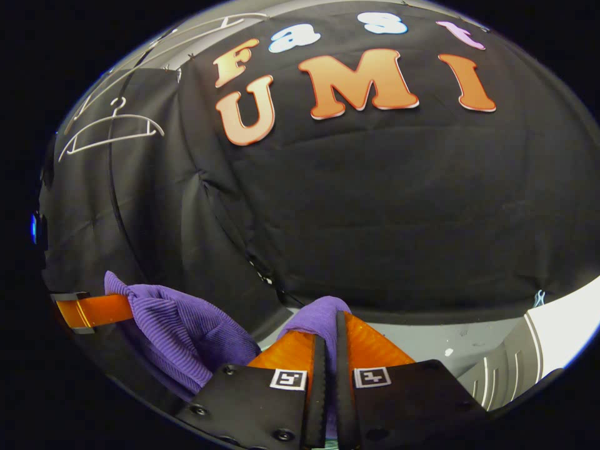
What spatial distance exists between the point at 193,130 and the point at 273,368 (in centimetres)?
108.5

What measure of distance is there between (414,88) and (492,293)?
1.089 metres

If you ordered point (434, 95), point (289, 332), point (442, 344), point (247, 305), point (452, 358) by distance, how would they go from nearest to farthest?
point (289, 332), point (434, 95), point (452, 358), point (442, 344), point (247, 305)

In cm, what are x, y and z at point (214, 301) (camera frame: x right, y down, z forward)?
(-49.0, 46.9, 96.5)

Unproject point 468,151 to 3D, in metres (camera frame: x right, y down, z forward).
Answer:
(0.548, -0.291, 0.448)

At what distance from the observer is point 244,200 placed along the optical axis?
0.943 metres

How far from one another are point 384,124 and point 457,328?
1.168 m

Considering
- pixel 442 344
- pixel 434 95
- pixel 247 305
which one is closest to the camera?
pixel 434 95

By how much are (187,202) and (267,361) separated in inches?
37.97

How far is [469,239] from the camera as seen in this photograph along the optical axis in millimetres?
567

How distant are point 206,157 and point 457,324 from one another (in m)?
1.637

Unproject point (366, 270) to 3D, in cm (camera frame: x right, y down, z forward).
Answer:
(28.9, 23.0, 82.3)

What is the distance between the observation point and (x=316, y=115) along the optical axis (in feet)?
1.982

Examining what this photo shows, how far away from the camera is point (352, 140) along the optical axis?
1.980 feet

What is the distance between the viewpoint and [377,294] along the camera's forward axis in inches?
33.85

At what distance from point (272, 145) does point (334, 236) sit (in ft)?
1.602

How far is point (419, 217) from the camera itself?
62.6cm

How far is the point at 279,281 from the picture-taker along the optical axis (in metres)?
1.095

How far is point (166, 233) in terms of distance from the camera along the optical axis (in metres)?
0.836

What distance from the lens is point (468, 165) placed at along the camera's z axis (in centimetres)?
46.9

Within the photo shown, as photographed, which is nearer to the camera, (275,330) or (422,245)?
(422,245)

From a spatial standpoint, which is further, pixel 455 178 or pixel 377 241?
pixel 377 241

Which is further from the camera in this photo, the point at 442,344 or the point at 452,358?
the point at 442,344
